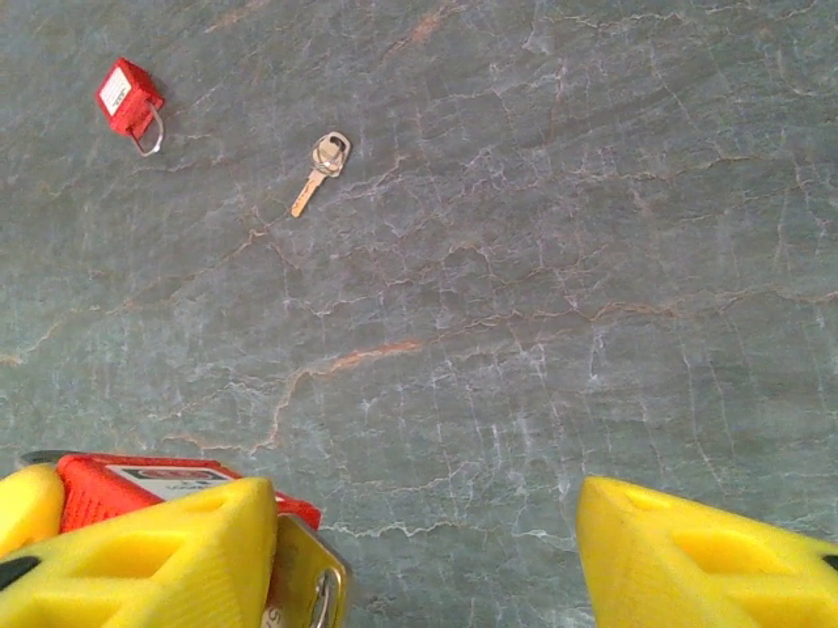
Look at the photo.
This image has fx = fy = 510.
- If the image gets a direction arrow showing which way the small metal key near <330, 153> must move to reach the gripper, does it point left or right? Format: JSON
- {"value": "right"}
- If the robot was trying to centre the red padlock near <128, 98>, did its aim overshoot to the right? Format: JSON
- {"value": "yes"}
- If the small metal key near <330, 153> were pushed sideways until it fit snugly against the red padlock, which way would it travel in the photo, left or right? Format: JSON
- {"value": "left"}
